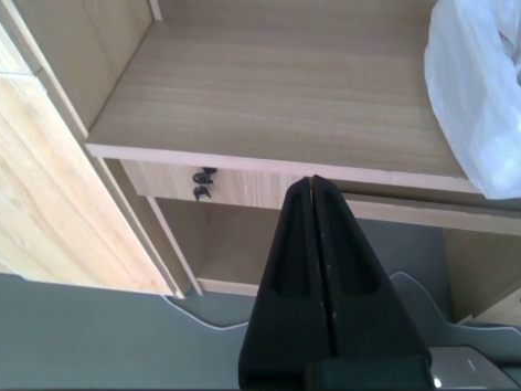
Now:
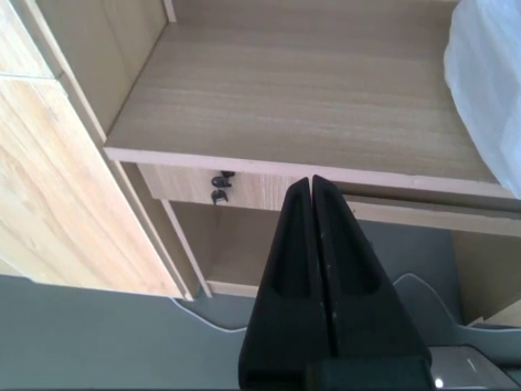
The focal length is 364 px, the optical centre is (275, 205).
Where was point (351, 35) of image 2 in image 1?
[335, 34]
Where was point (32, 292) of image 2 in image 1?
[25, 289]
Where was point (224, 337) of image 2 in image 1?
[216, 335]
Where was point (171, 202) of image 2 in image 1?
[157, 199]
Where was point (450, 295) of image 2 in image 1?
[441, 293]
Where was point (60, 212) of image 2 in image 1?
[46, 209]
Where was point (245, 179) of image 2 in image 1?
[227, 175]
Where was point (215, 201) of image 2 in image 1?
[198, 197]
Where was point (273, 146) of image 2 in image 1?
[252, 142]
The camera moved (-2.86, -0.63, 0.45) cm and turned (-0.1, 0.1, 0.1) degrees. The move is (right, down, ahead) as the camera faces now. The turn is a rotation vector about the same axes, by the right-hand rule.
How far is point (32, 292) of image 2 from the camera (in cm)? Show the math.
In image 1: (25, 289)
Lens distortion: small
Without the rotation = (25, 289) rotated by (0.1, -0.1, -0.1) degrees = (24, 289)
Disparity in x = 24 − 32 = -8 px, too small to triangulate
Depth ≈ 110.6 cm
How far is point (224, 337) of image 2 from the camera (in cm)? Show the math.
In image 1: (216, 335)
Lens distortion: small
Without the rotation = (216, 335) rotated by (0.1, -0.1, -0.1) degrees = (216, 334)
Disparity in x = 216 − 224 = -8 px, too small to triangulate
Depth ≈ 103.0 cm
